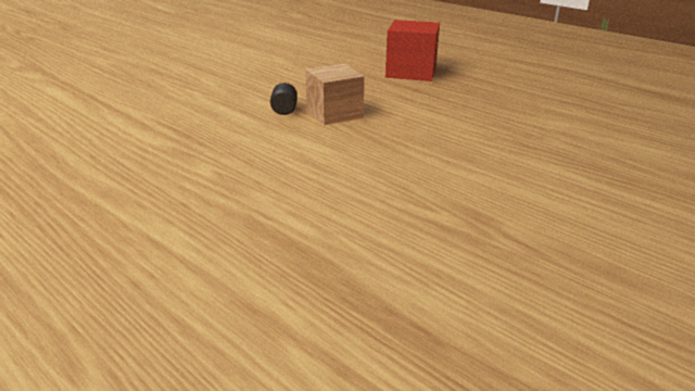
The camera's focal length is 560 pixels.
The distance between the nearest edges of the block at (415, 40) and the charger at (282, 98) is 12 centimetres.
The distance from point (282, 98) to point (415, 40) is 17 centimetres.
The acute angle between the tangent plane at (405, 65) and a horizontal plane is 90 deg.
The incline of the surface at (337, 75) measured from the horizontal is 2 deg.
